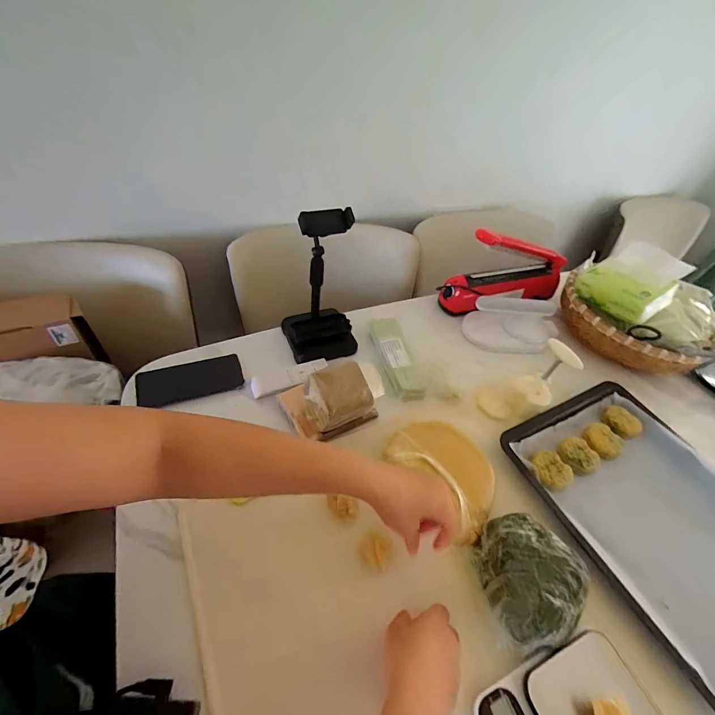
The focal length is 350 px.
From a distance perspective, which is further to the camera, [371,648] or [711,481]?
[711,481]

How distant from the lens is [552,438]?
590 millimetres

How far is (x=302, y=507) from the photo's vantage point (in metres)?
0.451

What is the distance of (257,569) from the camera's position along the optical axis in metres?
0.414

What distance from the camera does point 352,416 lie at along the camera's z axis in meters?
0.540

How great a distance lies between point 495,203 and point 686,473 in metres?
0.729

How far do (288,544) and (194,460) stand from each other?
0.168 meters

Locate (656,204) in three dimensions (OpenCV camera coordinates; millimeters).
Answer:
(1015, -518, 1199)

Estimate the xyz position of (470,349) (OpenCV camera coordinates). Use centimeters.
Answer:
(24.9, -1.8, 77.6)

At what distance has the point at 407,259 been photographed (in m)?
0.862

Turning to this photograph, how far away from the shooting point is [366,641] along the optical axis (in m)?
0.383

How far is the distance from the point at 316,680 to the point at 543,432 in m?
0.467

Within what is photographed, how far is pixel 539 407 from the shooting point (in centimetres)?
60.1

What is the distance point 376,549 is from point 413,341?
475 millimetres

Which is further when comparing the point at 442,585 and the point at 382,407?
the point at 382,407

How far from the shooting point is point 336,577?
1.370 feet

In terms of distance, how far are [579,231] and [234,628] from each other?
4.622 ft

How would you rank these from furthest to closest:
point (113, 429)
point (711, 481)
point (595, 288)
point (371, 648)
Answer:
point (595, 288) → point (711, 481) → point (371, 648) → point (113, 429)

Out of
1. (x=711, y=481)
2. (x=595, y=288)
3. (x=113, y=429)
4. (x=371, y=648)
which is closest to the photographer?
(x=113, y=429)

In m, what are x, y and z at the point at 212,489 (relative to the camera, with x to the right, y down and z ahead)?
(-0.146, 0.133, 0.357)

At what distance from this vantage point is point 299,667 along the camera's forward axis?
371 mm

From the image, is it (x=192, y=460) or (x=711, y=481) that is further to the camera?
(x=711, y=481)

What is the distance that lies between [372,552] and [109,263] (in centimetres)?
68.0
